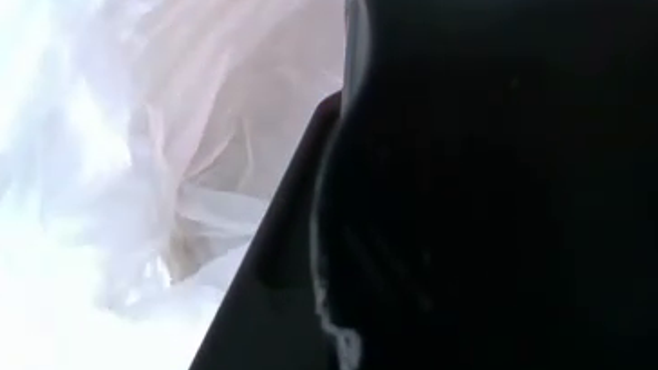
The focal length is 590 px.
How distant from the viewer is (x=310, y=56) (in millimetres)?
258

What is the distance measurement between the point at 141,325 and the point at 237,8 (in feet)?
0.439

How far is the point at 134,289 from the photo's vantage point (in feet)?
0.849

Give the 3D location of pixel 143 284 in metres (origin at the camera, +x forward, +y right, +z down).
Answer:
(0.261, -0.076, 0.041)

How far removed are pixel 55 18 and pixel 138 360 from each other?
0.433 feet

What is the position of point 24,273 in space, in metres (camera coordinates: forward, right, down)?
(0.226, -0.107, 0.031)

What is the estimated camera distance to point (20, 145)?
0.214 meters

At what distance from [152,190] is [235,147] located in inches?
1.62

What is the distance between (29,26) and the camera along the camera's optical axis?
0.198m

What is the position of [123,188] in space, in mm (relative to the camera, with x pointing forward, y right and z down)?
(234, -77, 1)

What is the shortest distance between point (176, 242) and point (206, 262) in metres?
0.016

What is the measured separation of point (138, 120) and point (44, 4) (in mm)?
50

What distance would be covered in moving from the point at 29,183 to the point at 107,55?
0.053 metres

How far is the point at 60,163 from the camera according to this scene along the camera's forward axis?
220 mm

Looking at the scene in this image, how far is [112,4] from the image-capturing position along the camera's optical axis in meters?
0.202

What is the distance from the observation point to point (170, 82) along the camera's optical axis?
0.750ft

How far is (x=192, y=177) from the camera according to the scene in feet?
0.849

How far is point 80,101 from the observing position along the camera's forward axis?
0.702ft
